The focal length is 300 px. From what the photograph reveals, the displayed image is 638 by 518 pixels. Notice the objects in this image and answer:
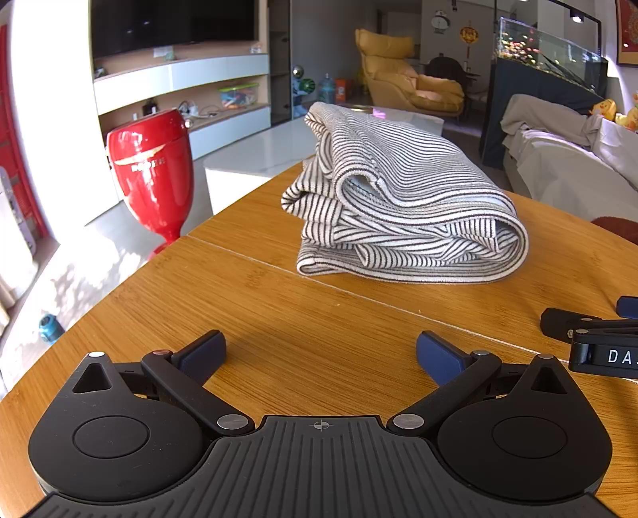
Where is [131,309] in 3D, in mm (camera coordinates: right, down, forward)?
(-129, 31, 177)

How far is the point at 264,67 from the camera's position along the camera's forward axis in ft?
7.599

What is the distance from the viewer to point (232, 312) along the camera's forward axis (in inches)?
7.03

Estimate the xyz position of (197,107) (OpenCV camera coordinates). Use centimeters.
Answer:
(-100.8, -131.6, 212.3)

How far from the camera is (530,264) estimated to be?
0.701ft

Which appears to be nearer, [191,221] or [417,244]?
[417,244]

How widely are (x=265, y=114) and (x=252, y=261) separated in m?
2.749

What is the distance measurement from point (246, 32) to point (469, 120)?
3043mm

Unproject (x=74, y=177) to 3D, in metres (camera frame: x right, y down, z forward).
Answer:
(-1.351, -0.482, 1.205)

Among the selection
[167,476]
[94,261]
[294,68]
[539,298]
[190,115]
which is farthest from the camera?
[294,68]

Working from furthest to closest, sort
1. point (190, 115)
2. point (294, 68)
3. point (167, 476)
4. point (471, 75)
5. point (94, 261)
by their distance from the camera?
point (471, 75)
point (294, 68)
point (190, 115)
point (94, 261)
point (167, 476)

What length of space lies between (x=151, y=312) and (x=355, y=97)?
5.142 m

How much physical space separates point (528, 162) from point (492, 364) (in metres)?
1.452

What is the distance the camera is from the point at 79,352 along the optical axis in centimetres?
14.5

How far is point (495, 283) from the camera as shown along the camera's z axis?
19.7 cm

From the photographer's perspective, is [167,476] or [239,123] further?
[239,123]

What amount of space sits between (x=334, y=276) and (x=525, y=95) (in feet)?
7.349

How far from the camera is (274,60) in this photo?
245.3cm

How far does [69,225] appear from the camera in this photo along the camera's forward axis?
4.177ft

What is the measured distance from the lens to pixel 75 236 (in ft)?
4.089

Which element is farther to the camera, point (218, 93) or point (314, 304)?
point (218, 93)

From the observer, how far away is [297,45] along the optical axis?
9.003 ft

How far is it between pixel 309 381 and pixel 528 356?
0.440ft
